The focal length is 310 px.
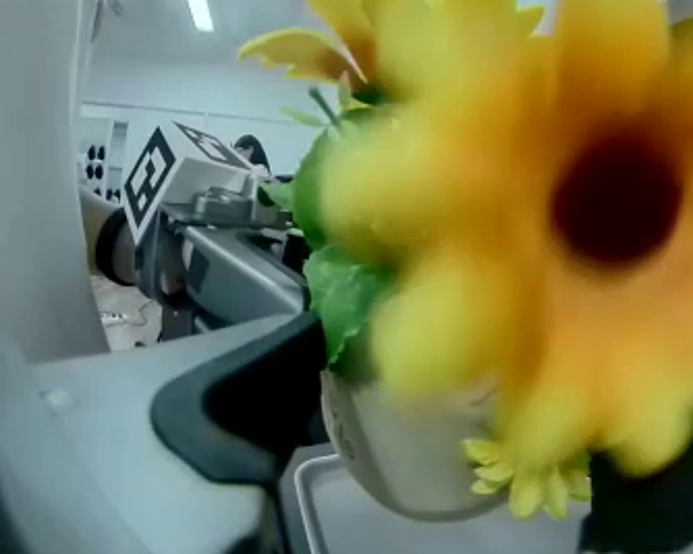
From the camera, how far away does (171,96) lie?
3192 millimetres

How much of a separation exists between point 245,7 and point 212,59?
0.903 meters

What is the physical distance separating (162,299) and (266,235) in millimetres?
76

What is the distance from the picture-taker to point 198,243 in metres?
0.159

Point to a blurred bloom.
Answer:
(619, 196)

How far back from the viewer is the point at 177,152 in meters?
0.180

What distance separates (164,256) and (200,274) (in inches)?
1.93

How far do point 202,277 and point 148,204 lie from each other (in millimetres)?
70

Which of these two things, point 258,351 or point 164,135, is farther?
point 164,135

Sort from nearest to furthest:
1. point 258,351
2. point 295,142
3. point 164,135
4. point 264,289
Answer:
point 258,351 < point 264,289 < point 164,135 < point 295,142

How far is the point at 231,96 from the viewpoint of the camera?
10.912ft

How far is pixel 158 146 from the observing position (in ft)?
0.629

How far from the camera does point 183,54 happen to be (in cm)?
306.2

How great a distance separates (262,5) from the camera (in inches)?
94.02

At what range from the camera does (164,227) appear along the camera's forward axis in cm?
18.5

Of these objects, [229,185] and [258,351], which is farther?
[229,185]

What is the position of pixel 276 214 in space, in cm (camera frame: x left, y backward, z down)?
(5.3, -24.3, -4.5)

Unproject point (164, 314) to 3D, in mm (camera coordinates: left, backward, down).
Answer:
(114, -206, 28)
